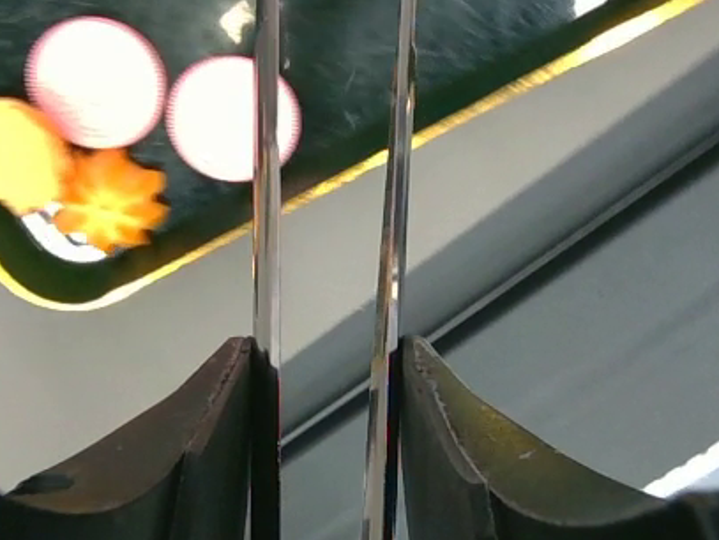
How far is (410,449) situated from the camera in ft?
0.418

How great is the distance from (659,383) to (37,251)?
26.5 centimetres

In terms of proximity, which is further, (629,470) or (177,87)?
(629,470)

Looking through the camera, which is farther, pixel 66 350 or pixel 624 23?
pixel 66 350

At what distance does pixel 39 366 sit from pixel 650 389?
0.265 metres

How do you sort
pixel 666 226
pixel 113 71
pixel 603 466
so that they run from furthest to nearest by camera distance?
1. pixel 603 466
2. pixel 666 226
3. pixel 113 71

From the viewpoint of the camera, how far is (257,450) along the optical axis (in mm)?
133

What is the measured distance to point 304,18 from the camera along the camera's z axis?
0.781ft

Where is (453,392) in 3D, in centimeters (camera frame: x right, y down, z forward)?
(1.5, 2.0, 11.1)

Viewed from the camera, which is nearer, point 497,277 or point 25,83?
point 25,83

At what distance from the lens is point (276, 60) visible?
0.239m

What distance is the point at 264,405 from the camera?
134mm

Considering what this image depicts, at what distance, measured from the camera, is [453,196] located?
0.273m

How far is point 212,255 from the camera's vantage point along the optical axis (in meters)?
0.274

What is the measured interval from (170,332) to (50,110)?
0.332ft

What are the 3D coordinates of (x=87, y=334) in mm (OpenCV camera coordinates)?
(-114, 27, 284)

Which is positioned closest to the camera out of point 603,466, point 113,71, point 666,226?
point 113,71

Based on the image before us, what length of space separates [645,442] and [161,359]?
0.219m

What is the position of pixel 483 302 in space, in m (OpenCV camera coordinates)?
(0.052, 0.014, 0.293)

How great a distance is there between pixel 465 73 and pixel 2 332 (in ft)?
0.699

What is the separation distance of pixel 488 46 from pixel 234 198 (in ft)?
0.353

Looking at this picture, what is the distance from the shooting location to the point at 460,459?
0.085 m

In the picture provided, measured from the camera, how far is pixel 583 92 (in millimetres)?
261
